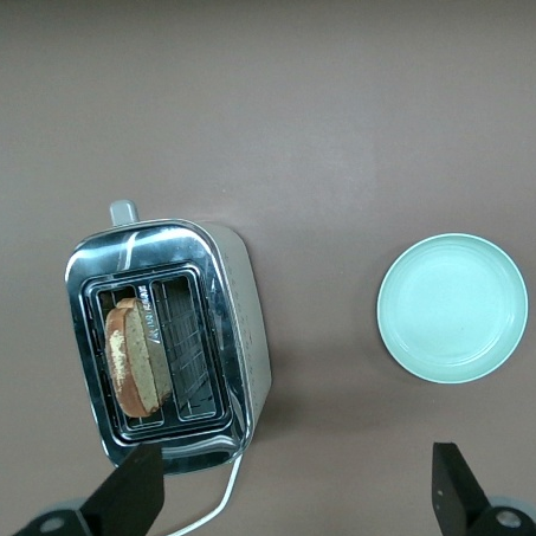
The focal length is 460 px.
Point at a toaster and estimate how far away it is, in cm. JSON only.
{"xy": [236, 333], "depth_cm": 44.2}
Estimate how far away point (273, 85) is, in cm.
59.0
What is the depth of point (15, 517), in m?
0.64
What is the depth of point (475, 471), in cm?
64.0
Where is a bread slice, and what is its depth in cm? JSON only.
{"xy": [136, 360], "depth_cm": 40.4}
